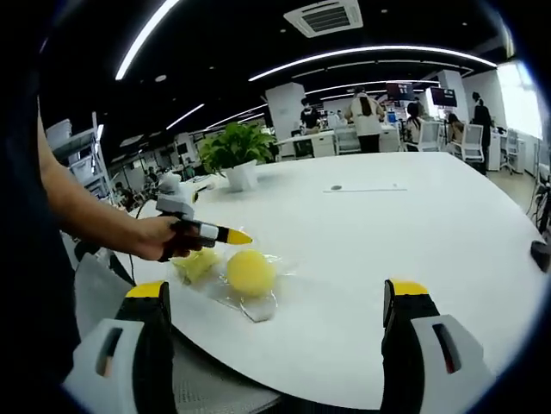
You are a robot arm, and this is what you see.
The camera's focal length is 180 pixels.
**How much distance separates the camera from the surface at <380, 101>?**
451.1 cm

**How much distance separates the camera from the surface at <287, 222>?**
48.5 cm

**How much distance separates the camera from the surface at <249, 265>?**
26.0 cm

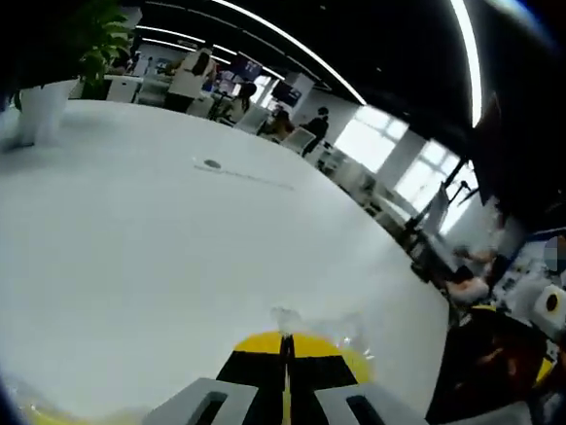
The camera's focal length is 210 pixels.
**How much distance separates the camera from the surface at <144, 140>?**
36.1 cm

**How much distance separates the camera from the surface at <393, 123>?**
402.4 cm

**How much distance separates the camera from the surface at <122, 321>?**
10.2 cm

